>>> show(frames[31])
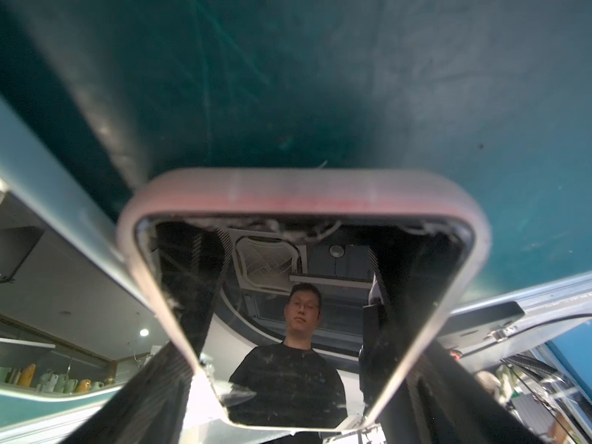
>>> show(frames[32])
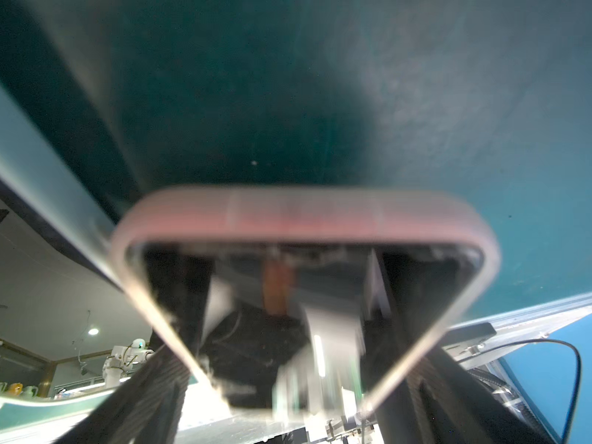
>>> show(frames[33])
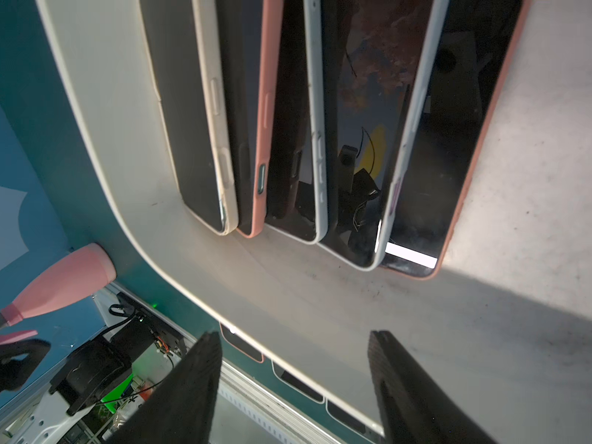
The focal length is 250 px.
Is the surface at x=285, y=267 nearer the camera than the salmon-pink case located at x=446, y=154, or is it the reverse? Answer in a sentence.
In the comparison between the surface at x=285, y=267 and the salmon-pink case located at x=446, y=154, the closer to the camera is the salmon-pink case located at x=446, y=154.
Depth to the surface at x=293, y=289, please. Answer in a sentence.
Looking through the camera, the surface at x=293, y=289 is about 19.3 centimeters away.
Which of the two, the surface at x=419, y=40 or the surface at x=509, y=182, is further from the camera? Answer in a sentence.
Of the two, the surface at x=419, y=40 and the surface at x=509, y=182, the farther is the surface at x=509, y=182.
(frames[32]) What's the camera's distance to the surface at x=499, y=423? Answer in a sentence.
Relative to the camera, the surface at x=499, y=423 sits at a depth of 5.7 centimeters.
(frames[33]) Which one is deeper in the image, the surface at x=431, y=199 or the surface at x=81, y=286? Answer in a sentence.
Comparing how far the surface at x=81, y=286 and the surface at x=431, y=199 are from the camera, the farther is the surface at x=81, y=286.
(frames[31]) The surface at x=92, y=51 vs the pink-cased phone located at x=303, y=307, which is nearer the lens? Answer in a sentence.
Between the surface at x=92, y=51 and the pink-cased phone located at x=303, y=307, the one closer to the camera is the surface at x=92, y=51.
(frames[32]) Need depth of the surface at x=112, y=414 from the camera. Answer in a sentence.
Measured from the camera, the surface at x=112, y=414 is 6.2 centimeters away.
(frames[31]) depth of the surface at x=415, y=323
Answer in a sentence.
The distance between the lens and the surface at x=415, y=323 is 6.6 centimeters.
